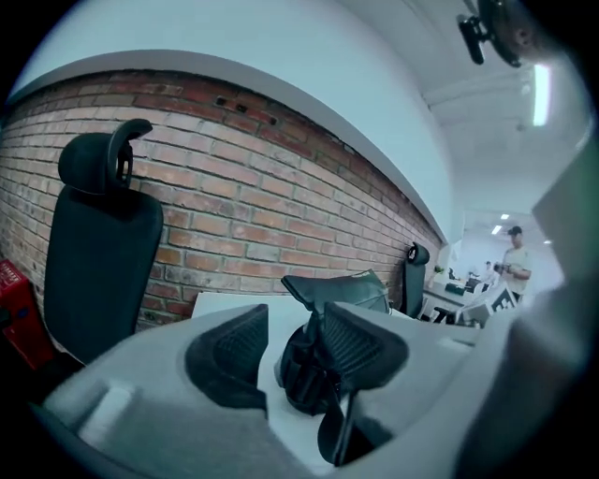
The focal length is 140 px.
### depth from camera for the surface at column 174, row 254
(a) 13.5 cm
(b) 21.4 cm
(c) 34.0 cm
c

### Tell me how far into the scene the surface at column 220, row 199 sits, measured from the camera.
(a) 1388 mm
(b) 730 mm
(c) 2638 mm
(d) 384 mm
d

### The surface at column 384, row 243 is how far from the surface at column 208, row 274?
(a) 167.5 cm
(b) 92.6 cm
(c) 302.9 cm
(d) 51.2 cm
b

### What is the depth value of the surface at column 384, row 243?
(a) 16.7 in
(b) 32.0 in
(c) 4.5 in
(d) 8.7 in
b

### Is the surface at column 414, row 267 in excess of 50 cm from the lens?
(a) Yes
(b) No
a

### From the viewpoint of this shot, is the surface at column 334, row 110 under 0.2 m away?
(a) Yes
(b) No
b

